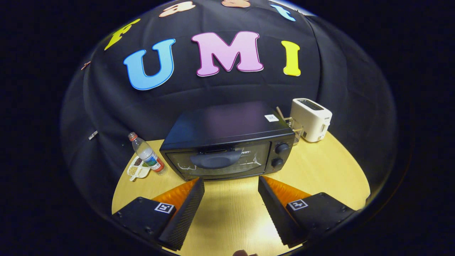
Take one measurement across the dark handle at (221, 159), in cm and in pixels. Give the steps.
Actual span ~ 10.2 cm
Opposite edges: (191, 161), (239, 159)
Apparent span = sqrt((239 - 191)**2 + (161 - 159)**2) = 48 px
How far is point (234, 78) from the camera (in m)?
0.589
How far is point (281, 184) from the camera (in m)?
0.112
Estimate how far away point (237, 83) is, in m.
0.612
